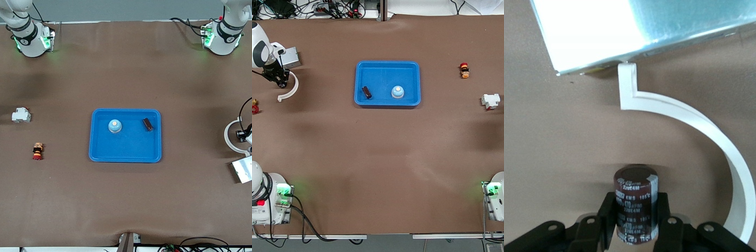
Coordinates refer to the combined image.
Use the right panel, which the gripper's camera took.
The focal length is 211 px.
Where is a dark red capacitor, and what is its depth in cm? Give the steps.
Pixel: (635, 204)
Edges: (636, 165), (636, 244)
Size in the image = 244 - 165 = 79 px
Physical size ≈ 5.2 cm
Depth = focal length · physical size / size in the image = 211 · 5.2 / 79 = 13.9 cm
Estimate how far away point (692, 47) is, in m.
0.134
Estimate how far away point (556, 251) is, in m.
0.105
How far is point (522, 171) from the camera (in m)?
0.165
